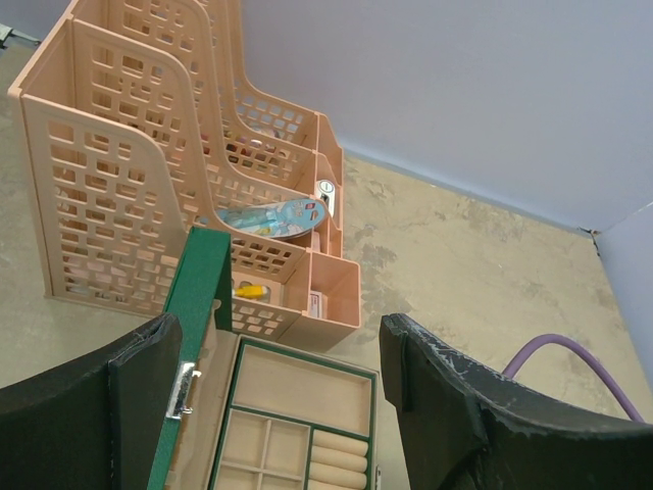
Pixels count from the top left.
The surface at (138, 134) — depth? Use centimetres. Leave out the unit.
25.9
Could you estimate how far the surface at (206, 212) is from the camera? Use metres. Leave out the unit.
0.448
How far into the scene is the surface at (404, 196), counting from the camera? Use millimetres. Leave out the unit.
765
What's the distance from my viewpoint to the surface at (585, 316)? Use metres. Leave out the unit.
0.803
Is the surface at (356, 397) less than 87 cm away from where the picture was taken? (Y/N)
Y
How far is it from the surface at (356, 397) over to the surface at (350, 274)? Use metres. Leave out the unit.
0.141
